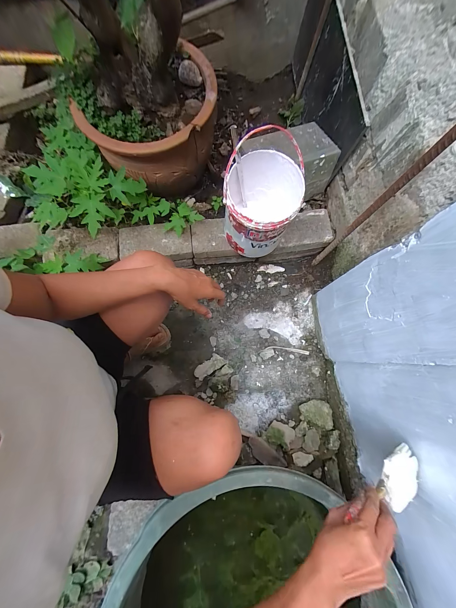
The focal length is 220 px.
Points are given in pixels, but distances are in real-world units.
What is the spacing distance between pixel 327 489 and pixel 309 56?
121.0 cm

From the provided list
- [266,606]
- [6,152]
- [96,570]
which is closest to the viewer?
[266,606]

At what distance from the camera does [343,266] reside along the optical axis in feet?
2.195

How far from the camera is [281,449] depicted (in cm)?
63.7

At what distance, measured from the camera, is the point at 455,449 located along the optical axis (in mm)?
339

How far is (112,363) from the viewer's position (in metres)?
0.484

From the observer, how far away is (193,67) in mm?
555

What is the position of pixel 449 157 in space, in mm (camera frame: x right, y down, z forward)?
(405, -268, 401)

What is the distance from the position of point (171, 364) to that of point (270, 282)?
433 mm

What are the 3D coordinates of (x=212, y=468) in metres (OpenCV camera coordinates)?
(-0.022, 0.243, 0.324)

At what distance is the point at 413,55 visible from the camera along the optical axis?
1.446ft

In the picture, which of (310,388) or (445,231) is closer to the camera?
(445,231)

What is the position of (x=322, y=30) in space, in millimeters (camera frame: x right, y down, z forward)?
(279, -804, 645)

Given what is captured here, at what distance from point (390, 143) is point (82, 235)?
817mm

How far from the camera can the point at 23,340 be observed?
224 mm

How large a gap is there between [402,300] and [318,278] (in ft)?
1.234

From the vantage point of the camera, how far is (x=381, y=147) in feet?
1.680

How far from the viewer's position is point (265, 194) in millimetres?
621

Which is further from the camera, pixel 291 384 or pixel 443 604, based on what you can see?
pixel 291 384

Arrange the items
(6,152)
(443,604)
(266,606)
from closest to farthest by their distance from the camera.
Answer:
(266,606)
(443,604)
(6,152)

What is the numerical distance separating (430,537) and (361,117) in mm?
902

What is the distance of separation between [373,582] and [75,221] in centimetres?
100.5

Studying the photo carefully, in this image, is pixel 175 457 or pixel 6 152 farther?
pixel 6 152
